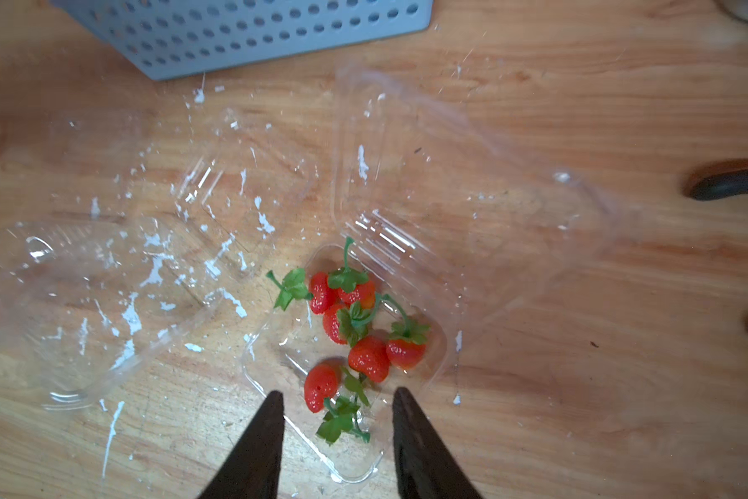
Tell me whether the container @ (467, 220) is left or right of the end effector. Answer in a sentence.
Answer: The container @ (467, 220) is positioned to the gripper's right.
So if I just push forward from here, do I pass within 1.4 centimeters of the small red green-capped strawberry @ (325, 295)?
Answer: no
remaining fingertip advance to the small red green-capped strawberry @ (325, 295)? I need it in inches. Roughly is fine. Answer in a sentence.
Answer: Counting only the direction the gripper points, the small red green-capped strawberry @ (325, 295) is ahead of the jaw tips by 4 inches.
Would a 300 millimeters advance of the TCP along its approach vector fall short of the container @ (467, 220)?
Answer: no
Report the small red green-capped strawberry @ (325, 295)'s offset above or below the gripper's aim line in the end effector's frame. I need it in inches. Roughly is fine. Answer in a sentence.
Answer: For the arm to point straight at the small red green-capped strawberry @ (325, 295), its up/down shift in the gripper's frame is 1 inch down.
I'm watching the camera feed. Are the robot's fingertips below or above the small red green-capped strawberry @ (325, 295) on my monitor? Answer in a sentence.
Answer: The robot's fingertips appear below the small red green-capped strawberry @ (325, 295) in the picture.
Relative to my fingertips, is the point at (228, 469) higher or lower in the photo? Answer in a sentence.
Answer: In the photo, the point at (228, 469) appears lower than the fingertips.
